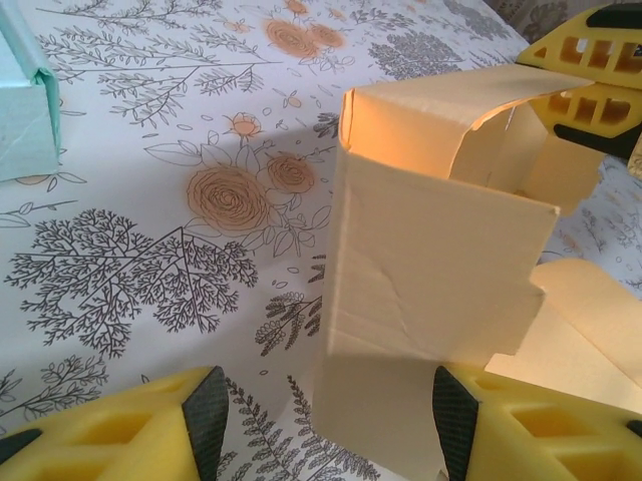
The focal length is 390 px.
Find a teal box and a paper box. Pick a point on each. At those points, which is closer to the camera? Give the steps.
Teal box: pixel (30, 97), depth ~ 12.7 cm
Paper box: pixel (455, 184), depth ~ 7.3 cm
Comparison: 7.3 < 12.7
Closer: paper box
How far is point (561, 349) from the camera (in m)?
0.224
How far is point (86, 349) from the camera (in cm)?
12.7
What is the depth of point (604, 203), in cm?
37.7
